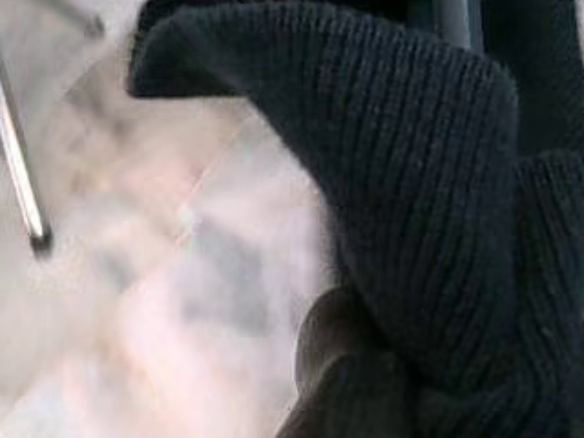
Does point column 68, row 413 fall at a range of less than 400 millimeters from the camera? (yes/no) no
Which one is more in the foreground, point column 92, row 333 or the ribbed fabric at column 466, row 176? the ribbed fabric at column 466, row 176
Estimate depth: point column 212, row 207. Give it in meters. 0.968 meters
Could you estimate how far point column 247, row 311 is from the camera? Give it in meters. 0.865 meters
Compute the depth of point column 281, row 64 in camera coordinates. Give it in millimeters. 64 millimeters
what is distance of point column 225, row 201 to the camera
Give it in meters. 0.971 meters
